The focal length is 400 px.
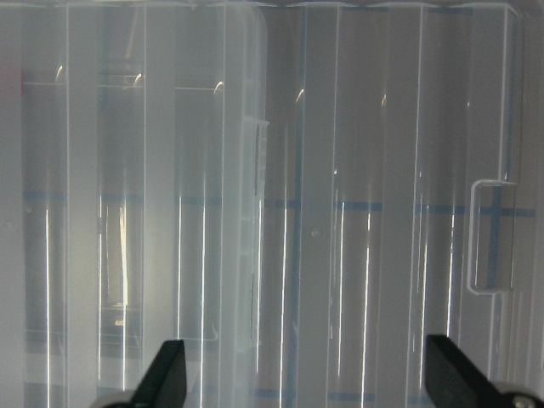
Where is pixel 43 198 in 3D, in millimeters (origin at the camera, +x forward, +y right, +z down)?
(481, -280, -7)

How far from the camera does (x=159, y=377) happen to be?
0.387 feet

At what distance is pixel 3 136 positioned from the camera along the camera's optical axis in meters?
0.478

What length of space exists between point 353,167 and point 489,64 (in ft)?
0.665

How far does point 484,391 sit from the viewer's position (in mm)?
110

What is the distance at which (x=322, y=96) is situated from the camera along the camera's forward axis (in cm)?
47.6

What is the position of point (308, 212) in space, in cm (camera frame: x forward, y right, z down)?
(48.3, 4.2, 1.1)

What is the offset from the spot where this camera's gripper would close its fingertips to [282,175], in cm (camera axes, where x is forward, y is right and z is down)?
(32.1, -0.1, -9.2)

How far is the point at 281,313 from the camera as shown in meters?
0.490

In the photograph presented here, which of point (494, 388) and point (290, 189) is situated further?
point (290, 189)

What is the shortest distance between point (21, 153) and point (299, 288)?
1.235ft

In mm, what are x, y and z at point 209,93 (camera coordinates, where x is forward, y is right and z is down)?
(467, -76, -130)

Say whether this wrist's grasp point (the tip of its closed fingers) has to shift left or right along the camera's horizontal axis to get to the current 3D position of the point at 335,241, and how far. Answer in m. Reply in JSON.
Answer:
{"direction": "right", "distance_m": 0.064}

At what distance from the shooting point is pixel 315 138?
479 mm

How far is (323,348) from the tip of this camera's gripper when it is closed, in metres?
0.357

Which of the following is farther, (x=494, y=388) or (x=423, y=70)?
(x=423, y=70)

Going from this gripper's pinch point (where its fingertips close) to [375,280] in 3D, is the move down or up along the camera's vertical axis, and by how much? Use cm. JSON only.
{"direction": "down", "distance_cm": 3.7}

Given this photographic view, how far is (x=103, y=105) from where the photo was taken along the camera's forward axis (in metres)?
0.473

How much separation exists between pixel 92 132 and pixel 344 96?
1.005 feet

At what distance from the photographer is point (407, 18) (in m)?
0.469

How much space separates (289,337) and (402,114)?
1.005ft

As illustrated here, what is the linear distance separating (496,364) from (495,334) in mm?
38

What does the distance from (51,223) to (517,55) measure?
1.959ft

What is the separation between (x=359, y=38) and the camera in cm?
47.1
